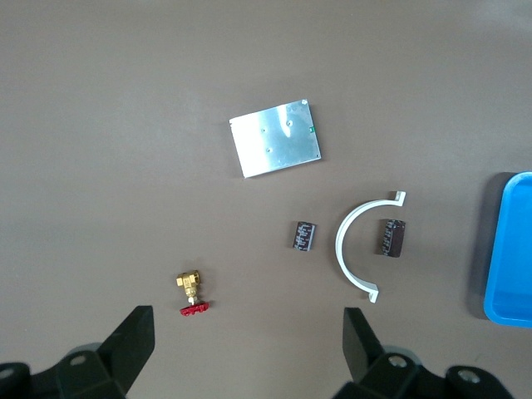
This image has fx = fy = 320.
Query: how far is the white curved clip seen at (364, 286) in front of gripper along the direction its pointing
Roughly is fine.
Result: 38 cm
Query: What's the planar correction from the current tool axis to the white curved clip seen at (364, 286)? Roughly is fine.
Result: right: 18 cm; down: 12 cm
